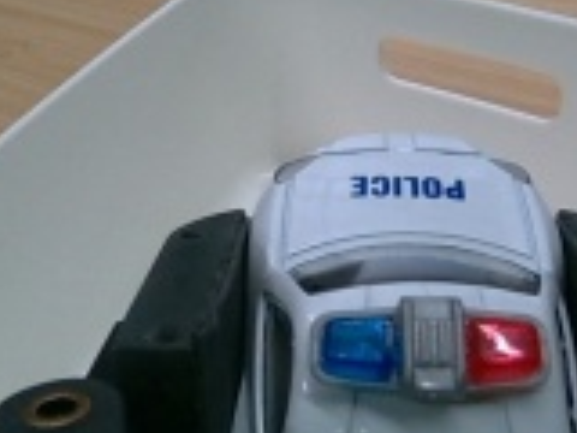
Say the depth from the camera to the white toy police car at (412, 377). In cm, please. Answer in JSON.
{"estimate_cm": 7.3}

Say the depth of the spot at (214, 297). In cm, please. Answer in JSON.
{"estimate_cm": 8.0}

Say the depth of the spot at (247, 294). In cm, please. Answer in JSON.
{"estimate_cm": 9.1}

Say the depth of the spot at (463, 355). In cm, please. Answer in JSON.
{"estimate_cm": 7.4}

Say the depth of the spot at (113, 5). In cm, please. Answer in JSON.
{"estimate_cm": 47.6}

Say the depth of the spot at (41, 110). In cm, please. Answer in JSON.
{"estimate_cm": 25.2}

